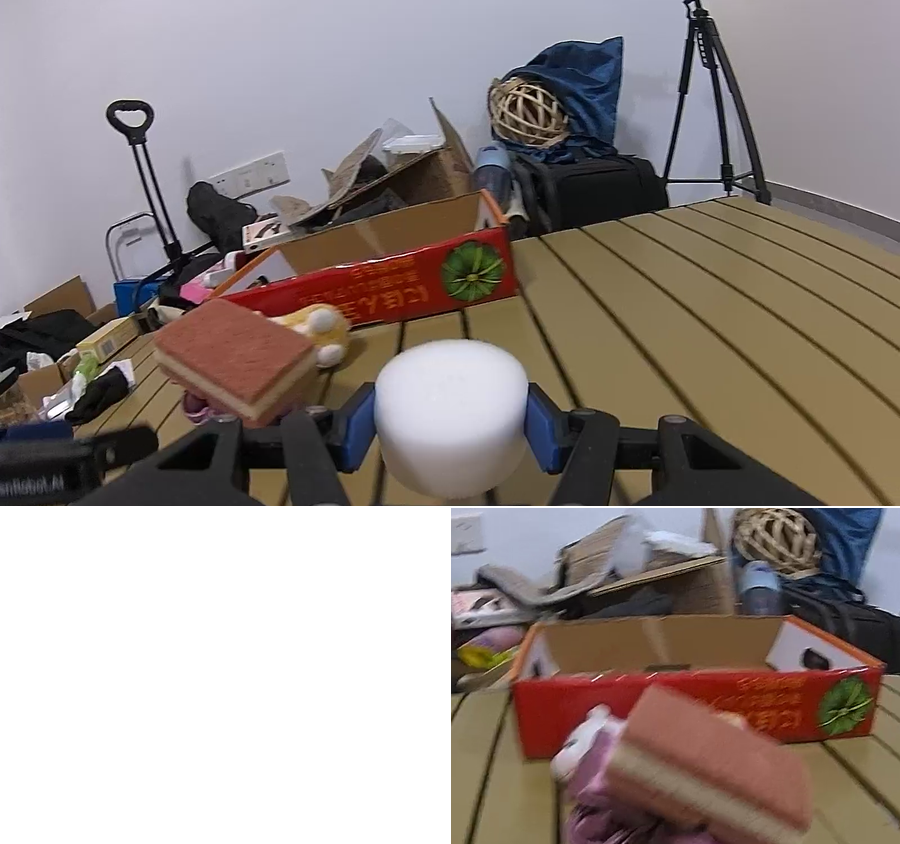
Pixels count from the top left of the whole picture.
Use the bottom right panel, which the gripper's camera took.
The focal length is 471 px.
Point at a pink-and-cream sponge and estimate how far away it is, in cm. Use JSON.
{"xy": [709, 786], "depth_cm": 20.6}
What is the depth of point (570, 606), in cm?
67.9
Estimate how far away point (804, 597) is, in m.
0.694
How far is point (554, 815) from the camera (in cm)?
31.9
